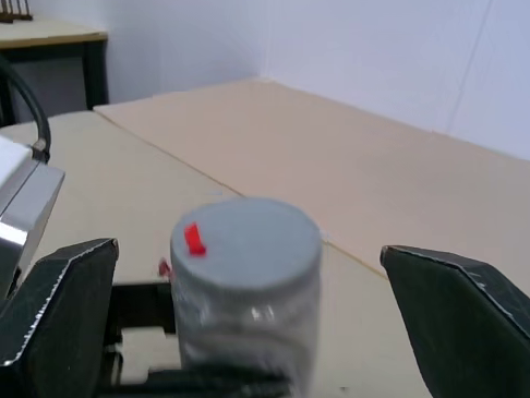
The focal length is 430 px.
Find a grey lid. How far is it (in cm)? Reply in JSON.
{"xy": [262, 244], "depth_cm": 14.9}
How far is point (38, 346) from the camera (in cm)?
6.1
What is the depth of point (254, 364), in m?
0.15
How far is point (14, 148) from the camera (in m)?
0.13
